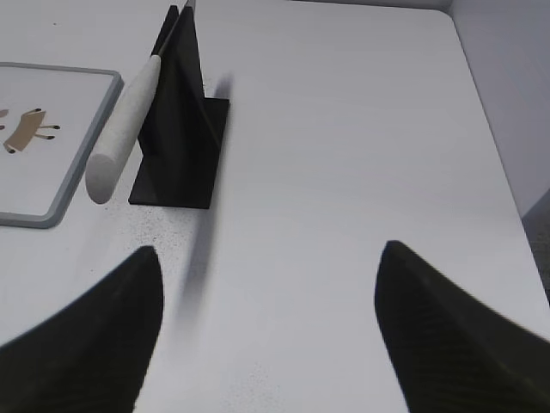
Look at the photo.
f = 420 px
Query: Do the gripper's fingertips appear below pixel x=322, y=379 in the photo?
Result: No.
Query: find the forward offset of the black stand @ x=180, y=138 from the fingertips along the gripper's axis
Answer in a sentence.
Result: Counting only the direction the gripper points, the black stand @ x=180, y=138 is ahead of the jaw tips by 276mm.
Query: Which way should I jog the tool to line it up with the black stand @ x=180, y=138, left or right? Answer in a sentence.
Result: The black stand @ x=180, y=138 lies to the gripper's left.
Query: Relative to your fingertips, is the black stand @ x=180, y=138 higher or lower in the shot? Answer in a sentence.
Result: In the shot, the black stand @ x=180, y=138 appears higher than the fingertips.
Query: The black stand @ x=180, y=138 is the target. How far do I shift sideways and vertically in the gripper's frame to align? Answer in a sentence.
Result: In the tool frame, pointing the fingers straight at the black stand @ x=180, y=138 calls for a shift of 79mm left and 43mm down.
